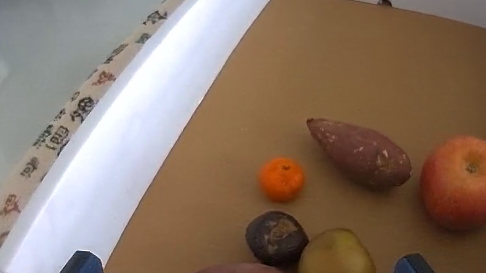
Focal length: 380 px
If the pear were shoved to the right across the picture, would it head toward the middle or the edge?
the edge
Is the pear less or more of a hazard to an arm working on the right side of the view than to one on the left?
more
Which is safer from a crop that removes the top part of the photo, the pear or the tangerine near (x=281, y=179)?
the pear
